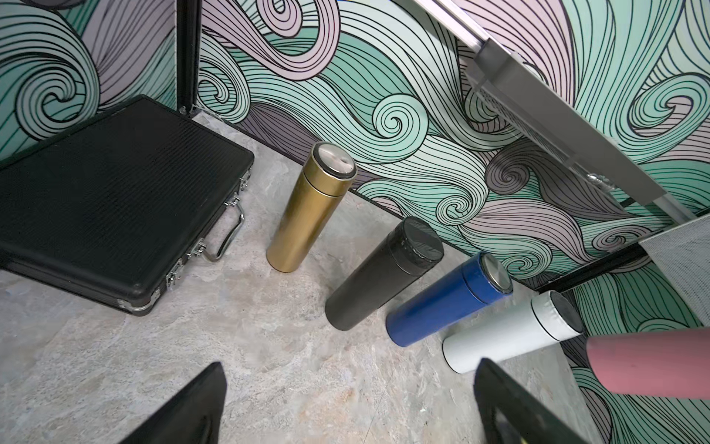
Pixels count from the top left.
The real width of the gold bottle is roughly 59 millimeters.
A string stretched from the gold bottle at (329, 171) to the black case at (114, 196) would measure 272 millimeters.
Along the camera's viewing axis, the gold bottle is 288 millimeters out.
